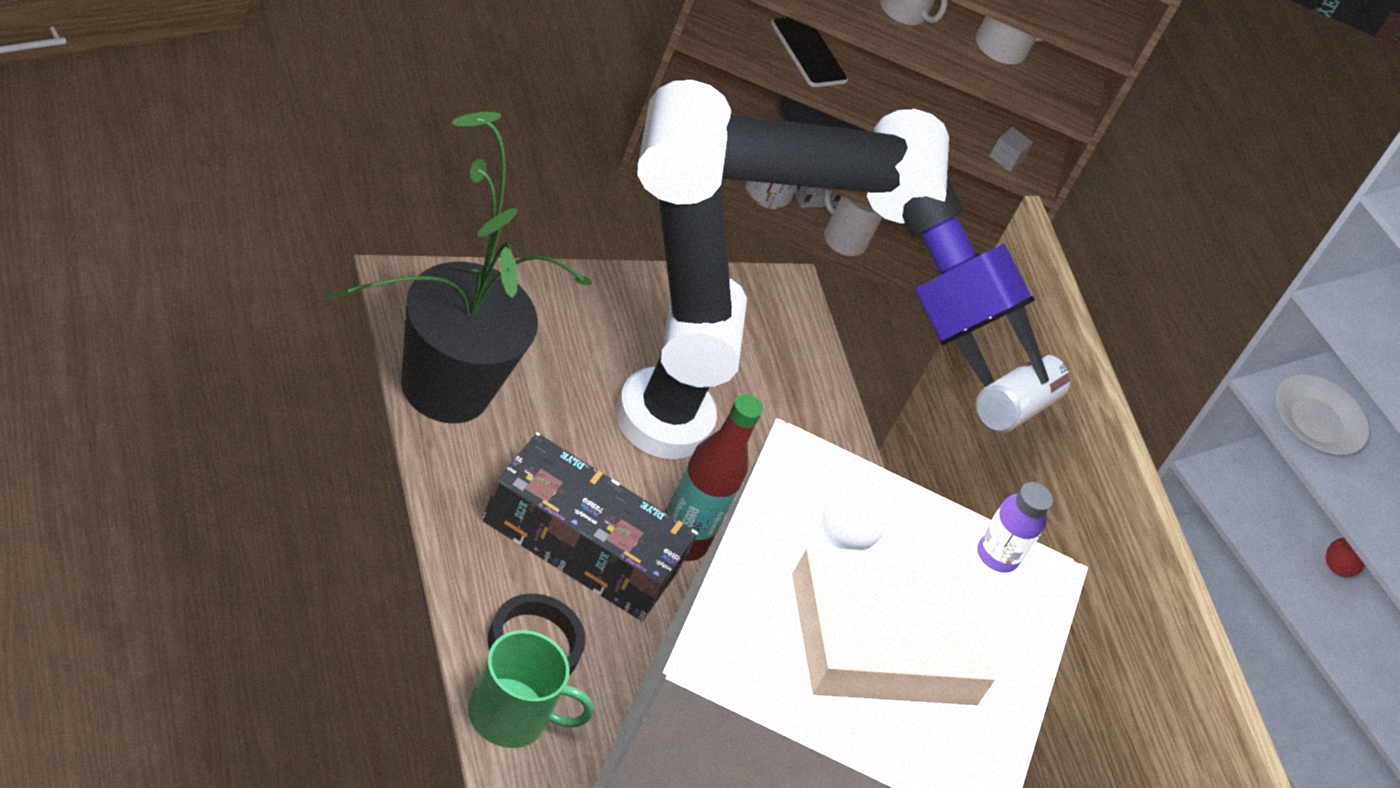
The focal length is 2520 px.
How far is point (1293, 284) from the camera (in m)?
3.674
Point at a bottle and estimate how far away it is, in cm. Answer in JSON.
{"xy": [1015, 528], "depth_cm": 219.9}
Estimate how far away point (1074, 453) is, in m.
2.950
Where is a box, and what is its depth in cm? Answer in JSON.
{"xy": [891, 627], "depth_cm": 211.0}
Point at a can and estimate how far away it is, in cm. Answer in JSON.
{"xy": [1021, 395], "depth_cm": 265.6}
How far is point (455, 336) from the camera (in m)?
2.624
